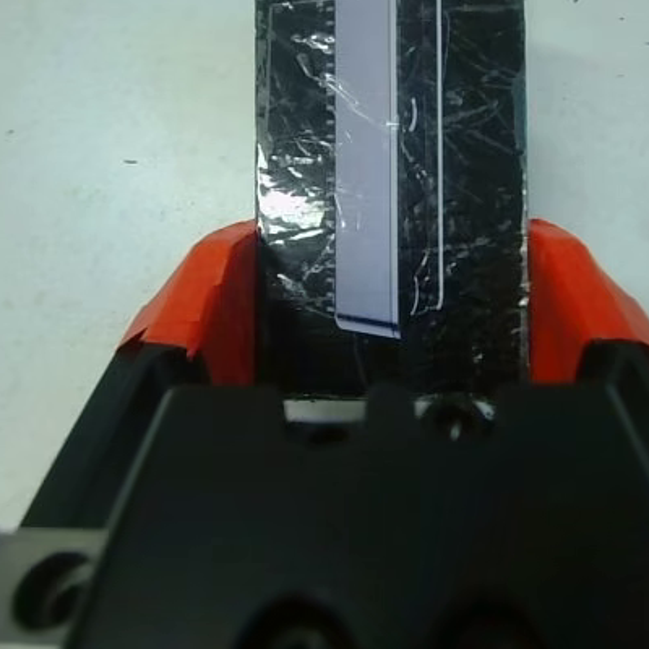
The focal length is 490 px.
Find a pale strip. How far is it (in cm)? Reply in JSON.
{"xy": [364, 116], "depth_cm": 11.0}
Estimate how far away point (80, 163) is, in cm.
14.4
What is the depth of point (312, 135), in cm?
11.1
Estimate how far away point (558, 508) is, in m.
0.05
